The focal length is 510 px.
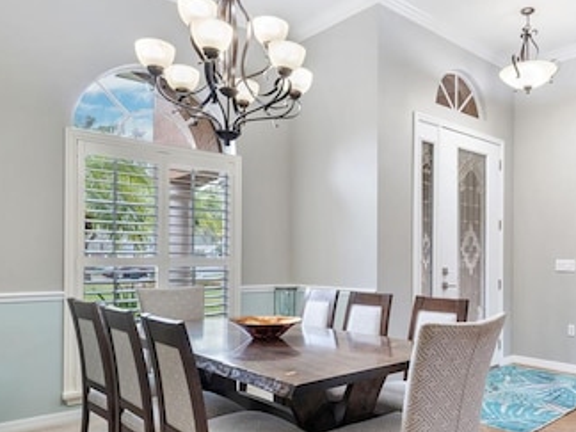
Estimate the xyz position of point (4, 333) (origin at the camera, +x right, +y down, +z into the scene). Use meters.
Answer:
(-1.76, 0.77, 3.63)

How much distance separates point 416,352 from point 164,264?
2860 millimetres

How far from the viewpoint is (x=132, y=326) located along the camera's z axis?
2.26 meters

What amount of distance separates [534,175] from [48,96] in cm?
432

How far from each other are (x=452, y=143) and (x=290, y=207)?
1631mm

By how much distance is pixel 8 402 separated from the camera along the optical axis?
3.59 meters

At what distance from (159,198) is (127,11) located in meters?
1.40

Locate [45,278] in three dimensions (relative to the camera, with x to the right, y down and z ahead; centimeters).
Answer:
(-157, 44, 377)

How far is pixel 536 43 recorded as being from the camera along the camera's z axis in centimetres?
476

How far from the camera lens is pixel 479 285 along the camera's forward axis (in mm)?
4800

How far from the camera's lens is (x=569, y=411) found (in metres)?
3.42

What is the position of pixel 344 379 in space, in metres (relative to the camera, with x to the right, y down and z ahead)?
(0.21, 0.62, 1.86)

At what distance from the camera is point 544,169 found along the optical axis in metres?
4.95

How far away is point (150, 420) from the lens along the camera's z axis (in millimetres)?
2279

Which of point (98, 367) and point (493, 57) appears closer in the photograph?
point (98, 367)

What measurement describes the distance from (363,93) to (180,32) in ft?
5.02

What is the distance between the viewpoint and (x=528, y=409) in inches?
139

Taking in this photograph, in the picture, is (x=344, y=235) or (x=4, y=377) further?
(x=344, y=235)

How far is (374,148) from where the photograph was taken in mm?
4034

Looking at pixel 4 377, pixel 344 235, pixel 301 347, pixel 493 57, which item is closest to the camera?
pixel 301 347

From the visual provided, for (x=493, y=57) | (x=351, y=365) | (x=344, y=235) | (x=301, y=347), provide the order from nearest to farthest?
(x=351, y=365), (x=301, y=347), (x=344, y=235), (x=493, y=57)

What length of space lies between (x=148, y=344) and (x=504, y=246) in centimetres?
400

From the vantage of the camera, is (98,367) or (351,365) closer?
(351,365)
